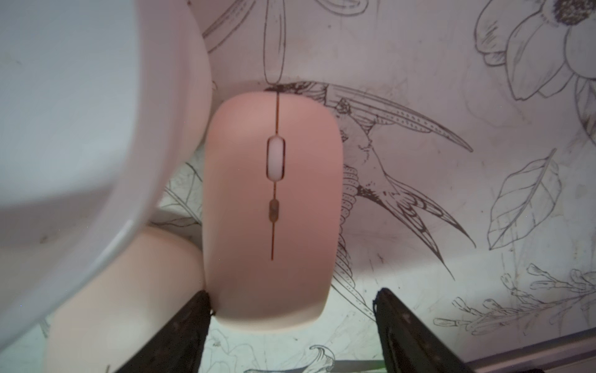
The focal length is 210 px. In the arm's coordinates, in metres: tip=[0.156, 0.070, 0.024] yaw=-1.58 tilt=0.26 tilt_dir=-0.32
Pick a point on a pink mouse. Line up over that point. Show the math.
Pink mouse: pixel (272, 207)
Spot straight below the gripper: (294, 303)
Gap right in the image ≈ -0.009 m
Gap up in the image ≈ 0.042 m
Image right, in the arm's axes = (cos(yaw), sin(yaw)) = (cos(-1.58), sin(-1.58)) = (-0.009, -1.000)
Image up, in the arm's axes = (-sin(yaw), cos(yaw)) = (1.000, -0.009)
Move = gap right × image right + gap up × image up = -0.009 × (-0.009, -1.000) + 0.042 × (1.000, -0.009) = (0.042, 0.009) m
Goal = tip + move = (0.156, 0.070) + (0.042, 0.009) = (0.198, 0.079) m
Distance to move = √(0.042² + 0.009²) = 0.043 m
Lined up to begin with (within 0.02 m)? 0.043 ≥ 0.02, so no
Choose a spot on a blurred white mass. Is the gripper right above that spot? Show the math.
Blurred white mass: pixel (64, 129)
Spot straight below the gripper: (294, 303)
Gap right in the image ≈ -0.069 m
Gap up in the image ≈ 0.070 m
Image right, in the arm's axes = (cos(yaw), sin(yaw)) = (cos(-1.58), sin(-1.58)) = (-0.009, -1.000)
Image up, in the arm's axes = (-sin(yaw), cos(yaw)) = (1.000, -0.009)
Move = gap right × image right + gap up × image up = -0.069 × (-0.009, -1.000) + 0.070 × (1.000, -0.009) = (0.071, 0.068) m
Goal = tip + move = (0.156, 0.070) + (0.071, 0.068) = (0.227, 0.138) m
Distance to move = √(0.071² + 0.068²) = 0.098 m
Lined up (within 0.02 m)? 0.098 ≥ 0.02, so no
